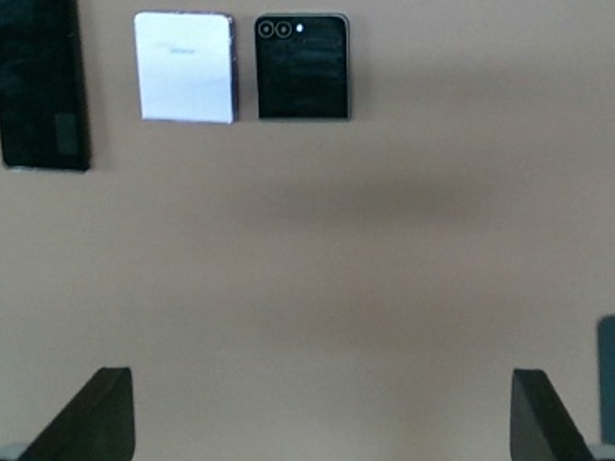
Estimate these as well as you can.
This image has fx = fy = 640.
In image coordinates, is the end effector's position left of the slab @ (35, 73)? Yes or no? no
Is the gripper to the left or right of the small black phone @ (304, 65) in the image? right
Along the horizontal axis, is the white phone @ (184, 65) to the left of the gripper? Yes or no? yes
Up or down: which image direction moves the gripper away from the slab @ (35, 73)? down
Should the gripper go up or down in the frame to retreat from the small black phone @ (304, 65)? down
